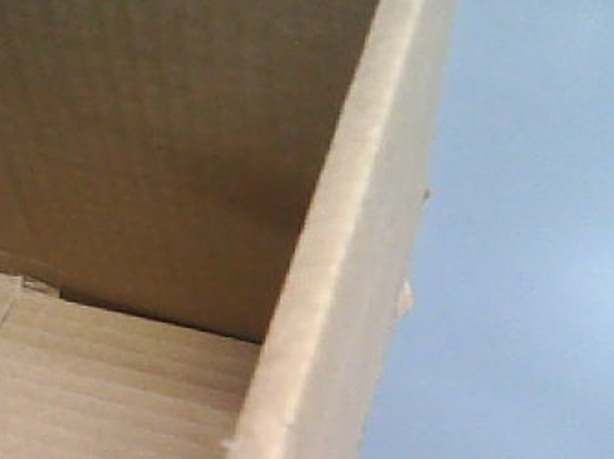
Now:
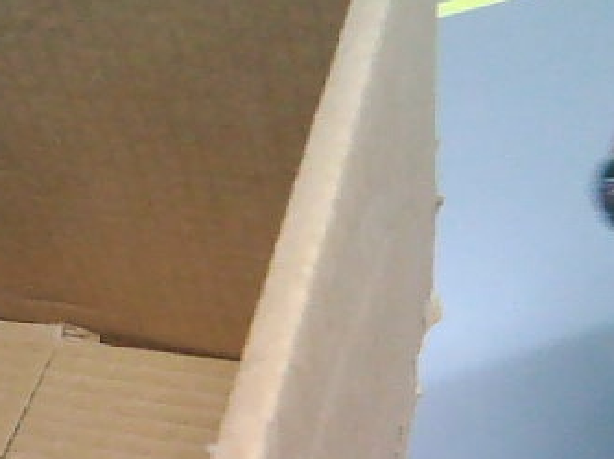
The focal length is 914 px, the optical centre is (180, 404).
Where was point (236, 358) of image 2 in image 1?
[206, 327]
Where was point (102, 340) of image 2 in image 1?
[62, 296]
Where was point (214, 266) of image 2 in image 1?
[193, 231]
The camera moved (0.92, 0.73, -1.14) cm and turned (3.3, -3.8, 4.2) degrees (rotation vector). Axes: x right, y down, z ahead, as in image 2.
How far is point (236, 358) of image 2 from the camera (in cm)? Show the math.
Match in image 1: (206, 327)
Lens distortion: small
With the camera's turn undone = (206, 327) rotated by (-3.3, 3.8, -4.2) degrees = (263, 376)
Shift in x = 263 − 236 = 27 px
Pixels from centre = 263 − 180 = 83 px
Depth = (focal length × move right − pixels from centre × move ahead) / shift = (914 × 0.92 − 83 × (-1.14)) / 27 = (840.88 − (-94.62)) / 27 = 935.5 / 27 = 34.6 cm
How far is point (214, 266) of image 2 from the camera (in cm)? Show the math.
Match in image 1: (193, 231)
Lens distortion: small
With the camera's turn undone = (193, 231) rotated by (-3.3, 3.8, -4.2) degrees = (243, 282)
Shift in x = 243 − 214 = 29 px
Pixels from centre = 243 − 180 = 63 px
Depth = (focal length × move right − pixels from centre × move ahead) / shift = (914 × 0.92 − 63 × (-1.14)) / 29 = (840.88 − (-71.82)) / 29 = 912.7 / 29 = 31.5 cm
